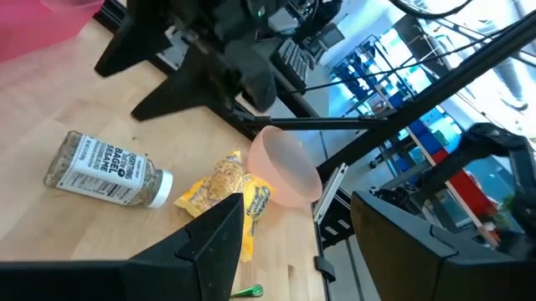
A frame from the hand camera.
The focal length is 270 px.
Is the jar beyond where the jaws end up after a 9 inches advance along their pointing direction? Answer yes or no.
no
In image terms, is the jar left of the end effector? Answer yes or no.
yes
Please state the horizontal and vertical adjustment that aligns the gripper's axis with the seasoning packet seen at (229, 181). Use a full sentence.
In gripper coordinates, pointing the fingers straight at the seasoning packet seen at (229, 181) calls for a shift of 2.6 inches to the left and 4.3 inches down.
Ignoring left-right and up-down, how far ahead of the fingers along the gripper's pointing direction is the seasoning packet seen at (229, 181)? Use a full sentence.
The seasoning packet seen at (229, 181) lies ahead of the gripper tips, along the gripper axis, by 9.5 inches.
